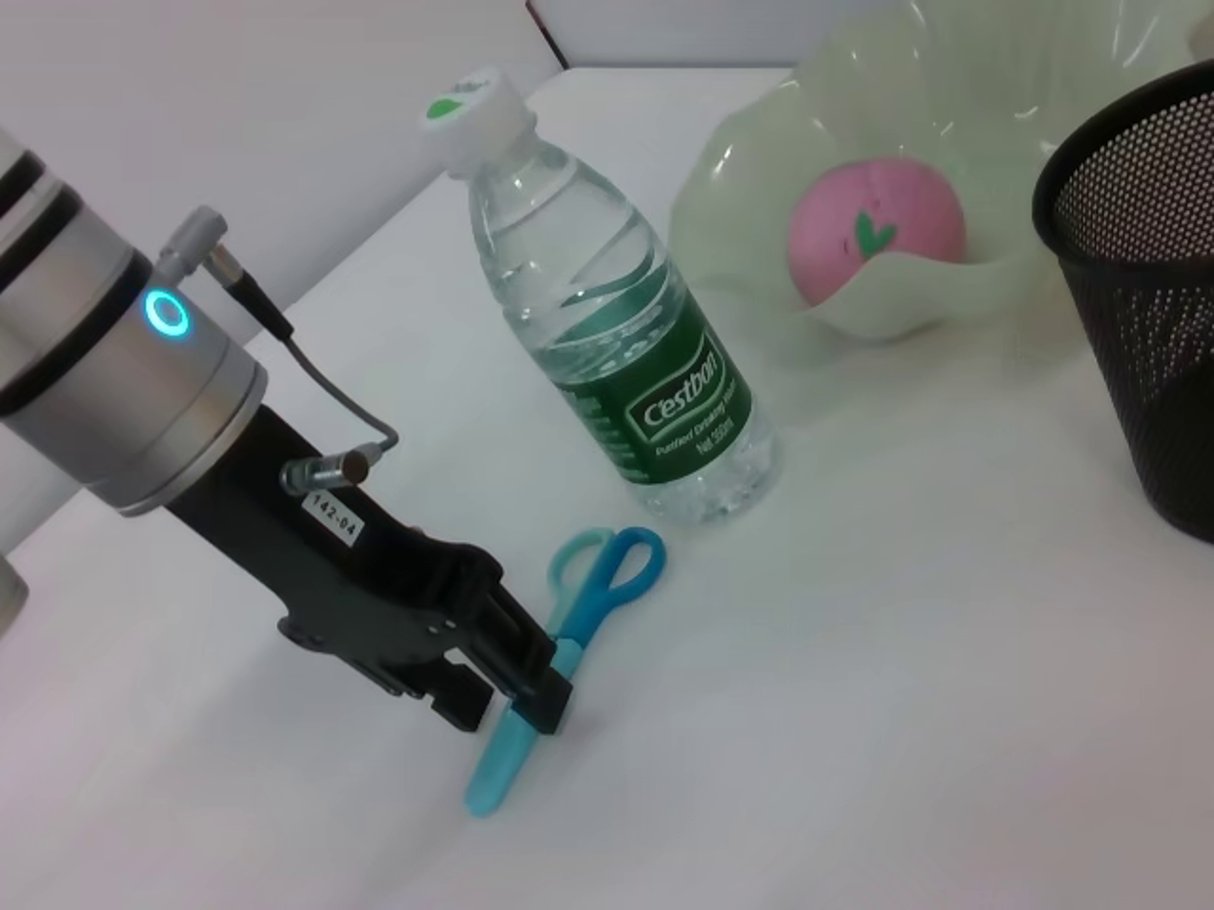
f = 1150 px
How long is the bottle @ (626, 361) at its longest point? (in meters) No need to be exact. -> Estimated 0.18 m.
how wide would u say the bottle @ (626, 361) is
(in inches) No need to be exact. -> 2 in wide.
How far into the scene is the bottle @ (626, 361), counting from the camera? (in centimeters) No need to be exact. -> Depth: 37 cm.
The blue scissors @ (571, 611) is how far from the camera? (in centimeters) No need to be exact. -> Depth: 42 cm.
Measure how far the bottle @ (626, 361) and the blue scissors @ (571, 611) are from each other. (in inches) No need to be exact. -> That's roughly 4 in.
